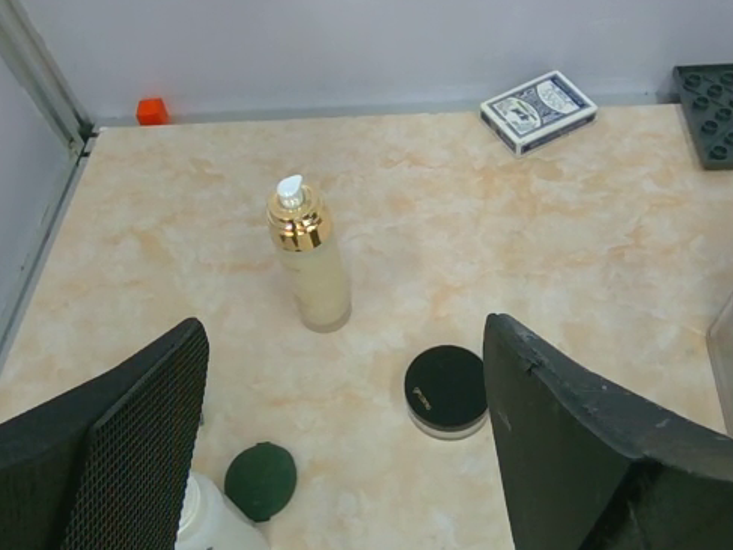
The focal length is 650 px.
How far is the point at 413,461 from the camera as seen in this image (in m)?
0.46

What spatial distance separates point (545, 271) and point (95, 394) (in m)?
0.48

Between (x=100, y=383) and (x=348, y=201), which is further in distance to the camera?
(x=348, y=201)

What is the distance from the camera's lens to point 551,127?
1.968 feet

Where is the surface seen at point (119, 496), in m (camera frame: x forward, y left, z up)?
(0.091, 0.035, -0.031)

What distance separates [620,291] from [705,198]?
126mm

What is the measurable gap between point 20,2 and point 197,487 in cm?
52.6

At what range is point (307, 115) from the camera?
689 millimetres

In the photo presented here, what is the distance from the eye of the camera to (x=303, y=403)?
0.49m

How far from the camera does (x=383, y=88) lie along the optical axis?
674 mm

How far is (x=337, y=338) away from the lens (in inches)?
20.57

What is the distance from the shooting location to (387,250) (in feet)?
1.85

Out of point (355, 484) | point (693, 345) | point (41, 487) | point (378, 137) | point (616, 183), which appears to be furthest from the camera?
point (378, 137)

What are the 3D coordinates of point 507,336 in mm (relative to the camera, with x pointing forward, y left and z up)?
(128, -27, -12)

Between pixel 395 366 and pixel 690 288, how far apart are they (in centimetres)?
23.9

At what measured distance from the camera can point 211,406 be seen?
501mm

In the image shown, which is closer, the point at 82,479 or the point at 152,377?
the point at 82,479

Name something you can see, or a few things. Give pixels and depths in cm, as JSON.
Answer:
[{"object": "white bottle", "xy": [215, 540], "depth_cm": 33.8}, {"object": "black round compact", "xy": [446, 389], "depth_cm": 46.1}, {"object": "counter", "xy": [599, 231], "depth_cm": 55.4}, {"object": "dark green round disc", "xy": [261, 479], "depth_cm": 45.8}, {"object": "gold-capped bottle", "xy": [307, 261], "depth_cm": 44.5}]
